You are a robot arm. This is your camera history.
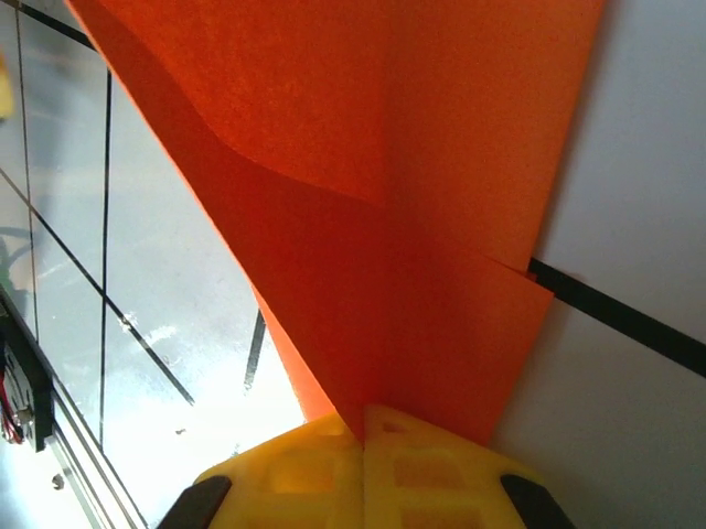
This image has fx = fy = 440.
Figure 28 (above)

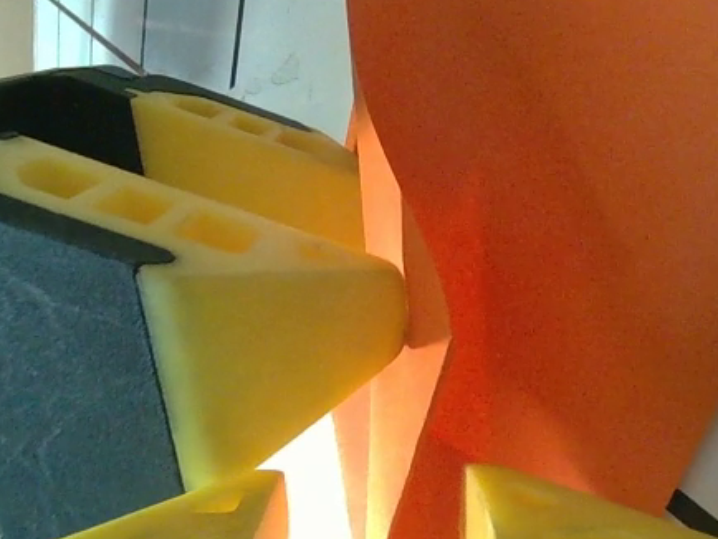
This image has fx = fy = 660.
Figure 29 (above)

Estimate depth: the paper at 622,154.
Somewhere near 91 mm.
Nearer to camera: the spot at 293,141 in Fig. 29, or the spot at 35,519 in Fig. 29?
Should be the spot at 35,519 in Fig. 29.
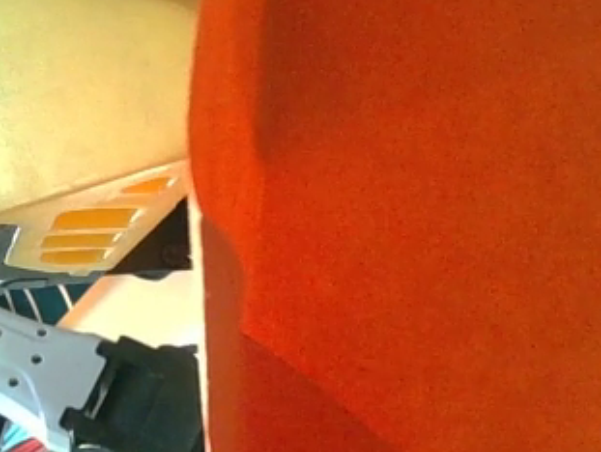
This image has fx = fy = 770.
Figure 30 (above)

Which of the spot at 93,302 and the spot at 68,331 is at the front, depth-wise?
The spot at 68,331 is closest.
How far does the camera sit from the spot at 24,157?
Roughly 90 mm from the viewpoint.
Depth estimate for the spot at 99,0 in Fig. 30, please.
Close to 87 mm.
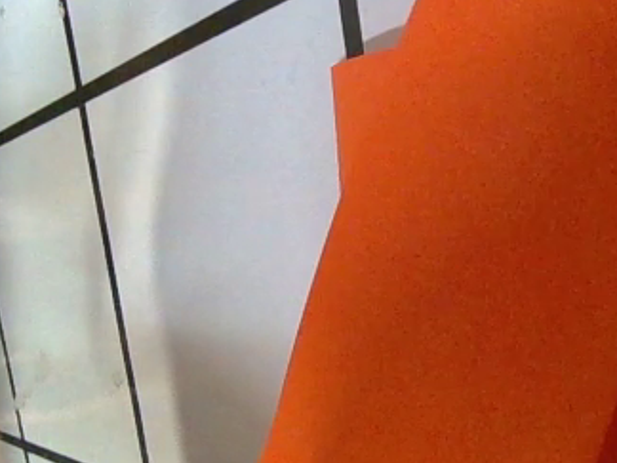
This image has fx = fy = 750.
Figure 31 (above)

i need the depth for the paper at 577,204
It's about 72 mm away.
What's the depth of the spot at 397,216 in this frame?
Approximately 87 mm.
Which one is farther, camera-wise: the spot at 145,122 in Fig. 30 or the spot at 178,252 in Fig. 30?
That's the spot at 178,252 in Fig. 30.
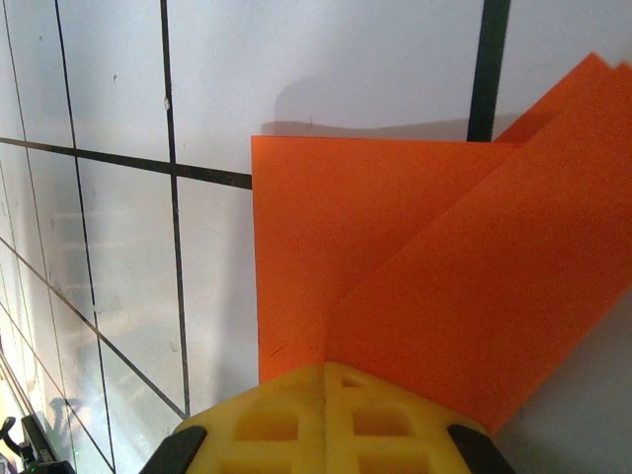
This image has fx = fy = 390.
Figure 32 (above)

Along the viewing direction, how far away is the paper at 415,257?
It's roughly 67 mm from the lens.
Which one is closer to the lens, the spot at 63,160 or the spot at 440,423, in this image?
Looks like the spot at 440,423.
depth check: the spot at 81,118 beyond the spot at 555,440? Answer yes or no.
Yes
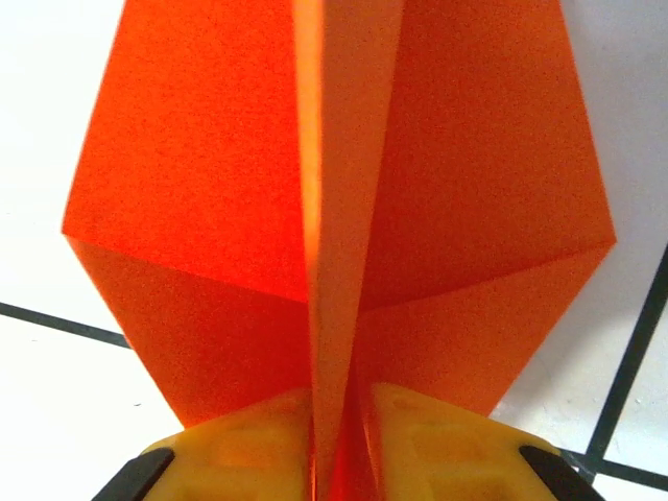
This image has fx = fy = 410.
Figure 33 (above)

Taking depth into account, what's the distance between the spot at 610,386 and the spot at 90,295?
About 131 mm apart.
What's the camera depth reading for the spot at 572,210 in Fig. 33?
Roughly 82 mm from the viewpoint.
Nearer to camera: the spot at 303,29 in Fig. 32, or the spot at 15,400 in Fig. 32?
The spot at 303,29 in Fig. 32.
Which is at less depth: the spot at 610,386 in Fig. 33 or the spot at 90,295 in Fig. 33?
Should be the spot at 610,386 in Fig. 33.
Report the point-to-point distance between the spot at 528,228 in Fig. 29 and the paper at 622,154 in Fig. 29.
Roughly 20 mm.
